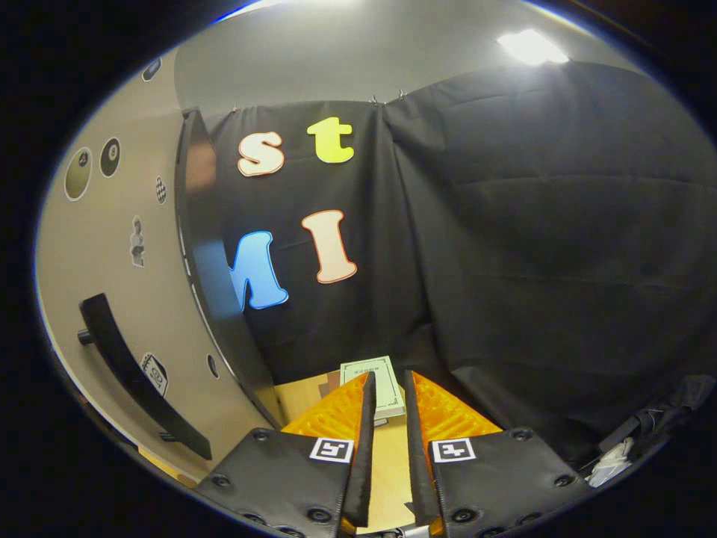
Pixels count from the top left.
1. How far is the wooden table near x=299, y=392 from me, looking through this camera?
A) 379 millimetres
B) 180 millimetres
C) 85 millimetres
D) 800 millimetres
D
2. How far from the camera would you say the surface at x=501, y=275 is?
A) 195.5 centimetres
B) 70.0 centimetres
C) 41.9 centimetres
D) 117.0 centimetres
B
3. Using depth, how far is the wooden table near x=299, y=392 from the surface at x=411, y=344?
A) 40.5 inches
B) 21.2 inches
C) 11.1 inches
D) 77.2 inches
B
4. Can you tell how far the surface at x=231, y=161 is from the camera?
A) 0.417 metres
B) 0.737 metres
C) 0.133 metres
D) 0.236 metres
B
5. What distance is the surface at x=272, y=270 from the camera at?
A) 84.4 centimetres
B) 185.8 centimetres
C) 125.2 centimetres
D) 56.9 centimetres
A
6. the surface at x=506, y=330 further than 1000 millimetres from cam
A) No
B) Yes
A
